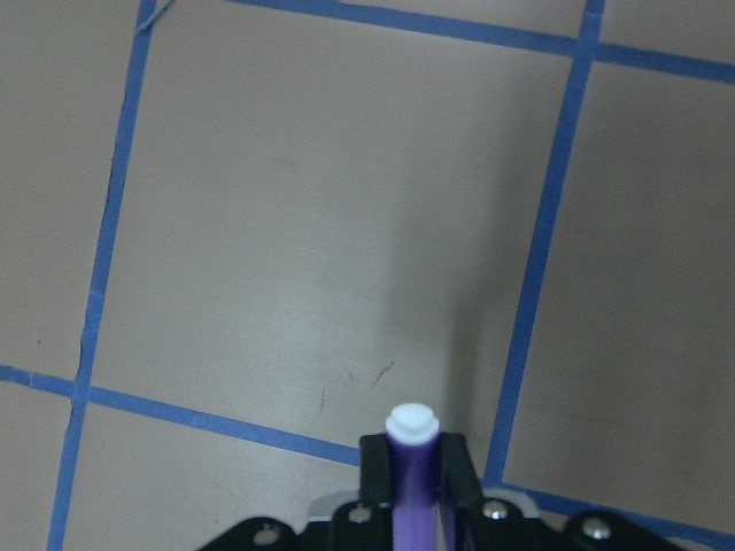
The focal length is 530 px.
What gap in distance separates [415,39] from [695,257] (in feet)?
0.61

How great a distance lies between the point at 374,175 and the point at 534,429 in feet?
0.54

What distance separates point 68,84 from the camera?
1.007ft

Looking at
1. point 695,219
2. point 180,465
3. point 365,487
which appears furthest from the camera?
point 180,465

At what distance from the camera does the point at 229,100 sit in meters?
0.30

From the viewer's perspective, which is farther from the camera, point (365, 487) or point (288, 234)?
point (288, 234)

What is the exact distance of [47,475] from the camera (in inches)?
12.53

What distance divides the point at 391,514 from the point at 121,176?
0.27 m

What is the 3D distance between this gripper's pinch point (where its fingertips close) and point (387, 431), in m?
0.02

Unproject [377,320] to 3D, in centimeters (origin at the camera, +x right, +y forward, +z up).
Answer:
(0.4, 29.5, -2.4)

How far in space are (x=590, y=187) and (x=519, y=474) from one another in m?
0.16

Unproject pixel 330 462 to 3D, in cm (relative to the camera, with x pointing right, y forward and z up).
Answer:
(-2.3, 30.1, -10.4)

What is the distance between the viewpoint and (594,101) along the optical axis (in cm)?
27.9

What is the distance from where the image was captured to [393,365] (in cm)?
29.5

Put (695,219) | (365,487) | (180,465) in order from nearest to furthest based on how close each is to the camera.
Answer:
(365,487) < (695,219) < (180,465)

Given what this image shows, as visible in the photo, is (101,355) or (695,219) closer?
(695,219)

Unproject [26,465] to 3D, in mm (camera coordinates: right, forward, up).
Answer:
(-207, 319, -113)

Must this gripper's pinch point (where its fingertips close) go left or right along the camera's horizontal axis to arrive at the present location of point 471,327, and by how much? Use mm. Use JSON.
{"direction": "right", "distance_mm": 43}

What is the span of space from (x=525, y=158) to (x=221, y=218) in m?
0.17

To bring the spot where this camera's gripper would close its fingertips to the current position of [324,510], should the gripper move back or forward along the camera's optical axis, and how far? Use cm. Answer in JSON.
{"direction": "back", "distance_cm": 4.4}

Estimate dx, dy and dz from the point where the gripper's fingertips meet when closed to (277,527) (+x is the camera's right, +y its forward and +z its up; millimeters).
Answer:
(-31, -53, 7)

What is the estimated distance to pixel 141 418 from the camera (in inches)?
12.24

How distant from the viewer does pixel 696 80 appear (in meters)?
0.27

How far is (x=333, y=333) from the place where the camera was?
298 millimetres

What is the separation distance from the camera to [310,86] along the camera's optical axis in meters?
0.29

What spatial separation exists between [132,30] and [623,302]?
310mm
